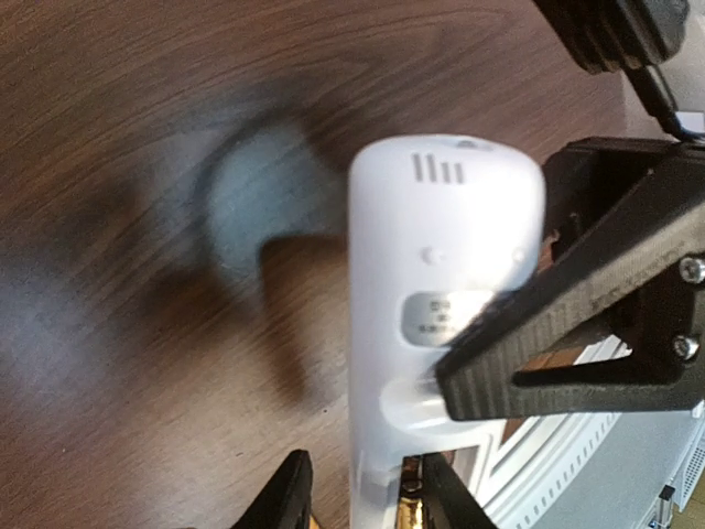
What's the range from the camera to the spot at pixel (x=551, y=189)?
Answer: Maybe 3.9 in.
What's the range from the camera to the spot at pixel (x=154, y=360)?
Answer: Maybe 6.0 in.
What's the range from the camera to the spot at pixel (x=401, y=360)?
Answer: Maybe 3.0 in.
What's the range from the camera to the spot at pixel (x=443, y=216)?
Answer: Maybe 2.7 in.
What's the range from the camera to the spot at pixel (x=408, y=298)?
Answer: Maybe 2.9 in.
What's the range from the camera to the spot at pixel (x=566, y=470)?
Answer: Maybe 11.3 in.
